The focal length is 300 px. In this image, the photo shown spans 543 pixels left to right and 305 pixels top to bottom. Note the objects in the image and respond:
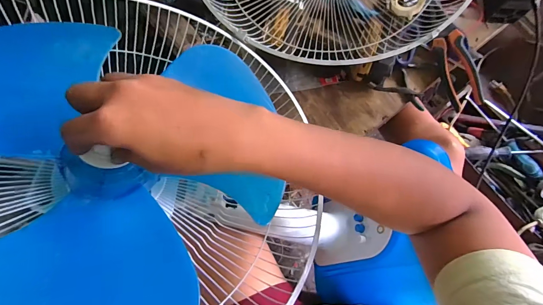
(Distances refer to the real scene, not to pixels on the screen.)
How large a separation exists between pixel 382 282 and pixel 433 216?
27.5 cm

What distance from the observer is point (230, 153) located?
21.3cm

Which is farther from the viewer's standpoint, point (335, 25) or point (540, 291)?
point (335, 25)

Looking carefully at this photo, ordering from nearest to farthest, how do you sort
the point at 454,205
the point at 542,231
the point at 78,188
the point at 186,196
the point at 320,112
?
the point at 454,205 → the point at 78,188 → the point at 186,196 → the point at 320,112 → the point at 542,231

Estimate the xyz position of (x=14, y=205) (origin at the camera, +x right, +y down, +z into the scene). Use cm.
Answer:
(-25.4, 5.2, 31.4)

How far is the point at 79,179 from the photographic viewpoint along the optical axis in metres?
0.282

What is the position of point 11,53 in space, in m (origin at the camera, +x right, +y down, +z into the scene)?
(-0.293, -0.113, 0.360)

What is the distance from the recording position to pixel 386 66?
0.447m

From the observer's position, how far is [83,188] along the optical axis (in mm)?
284

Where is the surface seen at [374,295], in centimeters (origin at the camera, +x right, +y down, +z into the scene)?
(17.2, 23.6, 49.3)

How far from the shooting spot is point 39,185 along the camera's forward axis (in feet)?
1.109

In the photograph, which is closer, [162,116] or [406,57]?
[162,116]

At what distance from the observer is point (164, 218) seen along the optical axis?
276mm

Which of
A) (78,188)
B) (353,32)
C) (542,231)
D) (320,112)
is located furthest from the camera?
(542,231)

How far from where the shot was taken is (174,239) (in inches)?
10.58

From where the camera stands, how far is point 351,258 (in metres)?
0.510

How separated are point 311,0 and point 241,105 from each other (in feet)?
1.161

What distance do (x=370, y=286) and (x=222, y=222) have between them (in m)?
0.292

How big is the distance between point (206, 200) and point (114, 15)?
263 millimetres

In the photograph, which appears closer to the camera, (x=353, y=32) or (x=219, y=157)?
(x=219, y=157)

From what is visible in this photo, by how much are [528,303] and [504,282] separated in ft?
0.059

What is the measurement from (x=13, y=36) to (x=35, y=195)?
18.2 centimetres

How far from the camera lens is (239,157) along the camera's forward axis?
0.215m
